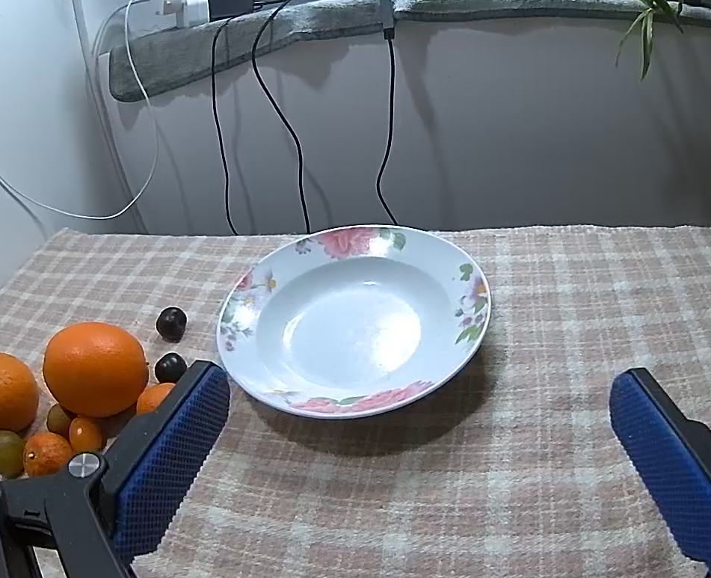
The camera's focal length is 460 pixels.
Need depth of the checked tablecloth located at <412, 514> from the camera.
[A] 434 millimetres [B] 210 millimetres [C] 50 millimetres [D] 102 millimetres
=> B
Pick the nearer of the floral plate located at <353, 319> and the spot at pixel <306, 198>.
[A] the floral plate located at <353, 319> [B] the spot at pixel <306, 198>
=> A
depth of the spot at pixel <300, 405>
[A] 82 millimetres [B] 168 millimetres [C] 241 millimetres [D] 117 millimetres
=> C
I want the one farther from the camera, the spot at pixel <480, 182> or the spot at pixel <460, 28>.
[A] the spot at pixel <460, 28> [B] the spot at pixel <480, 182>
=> B
